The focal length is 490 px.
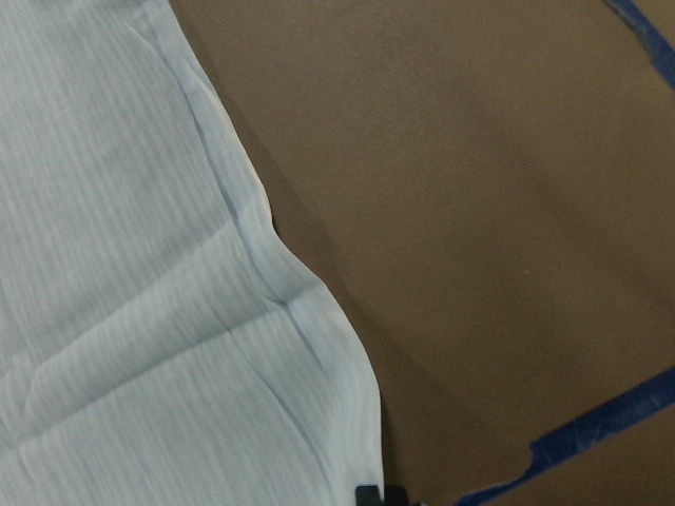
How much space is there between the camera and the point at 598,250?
0.579ft

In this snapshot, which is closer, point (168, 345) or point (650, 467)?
point (650, 467)

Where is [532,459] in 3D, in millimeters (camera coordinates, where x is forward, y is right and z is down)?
(168, 67, 72)

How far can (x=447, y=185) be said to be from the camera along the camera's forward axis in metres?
0.193

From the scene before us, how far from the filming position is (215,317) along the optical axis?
0.201 m

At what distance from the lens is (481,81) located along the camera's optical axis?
198 millimetres

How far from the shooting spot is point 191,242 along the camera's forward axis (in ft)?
0.690

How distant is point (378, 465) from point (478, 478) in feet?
0.119

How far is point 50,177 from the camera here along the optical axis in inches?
9.17

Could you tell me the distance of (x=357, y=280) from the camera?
7.59 inches

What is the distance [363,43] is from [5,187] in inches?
7.28

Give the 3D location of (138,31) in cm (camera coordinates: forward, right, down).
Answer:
(23.9, -9.8, -10.8)

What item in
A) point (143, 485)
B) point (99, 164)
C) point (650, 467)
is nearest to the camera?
point (650, 467)

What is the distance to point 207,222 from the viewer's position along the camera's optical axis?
0.690 ft

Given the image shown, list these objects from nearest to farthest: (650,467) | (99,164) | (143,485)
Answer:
(650,467) < (143,485) < (99,164)

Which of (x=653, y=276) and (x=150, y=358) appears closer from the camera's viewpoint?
(x=653, y=276)

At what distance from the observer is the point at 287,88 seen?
21.6 cm

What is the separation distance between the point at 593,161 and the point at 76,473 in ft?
0.787

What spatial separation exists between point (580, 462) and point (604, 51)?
154 mm

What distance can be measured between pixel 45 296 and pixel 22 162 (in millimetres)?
70

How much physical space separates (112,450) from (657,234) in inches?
8.88

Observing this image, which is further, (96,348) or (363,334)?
(96,348)

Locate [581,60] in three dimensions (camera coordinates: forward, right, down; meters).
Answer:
(0.191, 0.095, -0.075)
